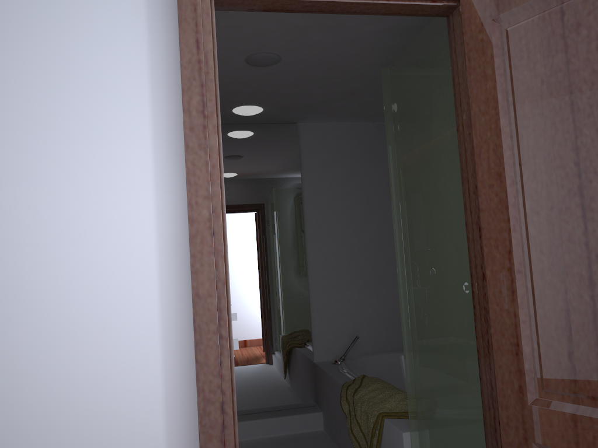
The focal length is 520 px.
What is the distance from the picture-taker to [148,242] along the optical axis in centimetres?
126

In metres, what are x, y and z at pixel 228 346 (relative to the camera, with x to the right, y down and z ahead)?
(-0.17, 0.29, 1.23)

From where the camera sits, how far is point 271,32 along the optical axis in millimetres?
2482

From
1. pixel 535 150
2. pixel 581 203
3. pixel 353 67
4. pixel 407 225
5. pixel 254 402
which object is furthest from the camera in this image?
pixel 254 402

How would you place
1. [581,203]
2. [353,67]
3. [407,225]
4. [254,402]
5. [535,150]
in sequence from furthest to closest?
[254,402] → [353,67] → [407,225] → [535,150] → [581,203]

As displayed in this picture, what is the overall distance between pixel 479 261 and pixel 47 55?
48.5 inches

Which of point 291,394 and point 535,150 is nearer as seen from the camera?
point 535,150

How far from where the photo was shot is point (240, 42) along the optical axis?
257 centimetres

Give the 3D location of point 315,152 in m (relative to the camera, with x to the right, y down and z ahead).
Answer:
(0.13, -0.57, 4.12)

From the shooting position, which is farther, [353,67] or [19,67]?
[353,67]

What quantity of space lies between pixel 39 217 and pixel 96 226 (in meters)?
0.13

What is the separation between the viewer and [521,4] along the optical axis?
50.2 inches

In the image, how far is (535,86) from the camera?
49.2 inches

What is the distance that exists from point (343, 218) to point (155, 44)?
115 inches

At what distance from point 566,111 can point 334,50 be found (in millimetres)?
1738

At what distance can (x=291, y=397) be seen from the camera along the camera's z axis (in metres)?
3.89

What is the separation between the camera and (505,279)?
1315 mm

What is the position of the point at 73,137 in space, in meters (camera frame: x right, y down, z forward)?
(-0.54, -0.21, 1.25)

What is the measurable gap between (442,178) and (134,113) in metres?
1.12

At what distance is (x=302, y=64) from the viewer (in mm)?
2906

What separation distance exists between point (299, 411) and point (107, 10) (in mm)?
3206

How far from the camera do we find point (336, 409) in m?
3.37

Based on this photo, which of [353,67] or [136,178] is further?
[353,67]
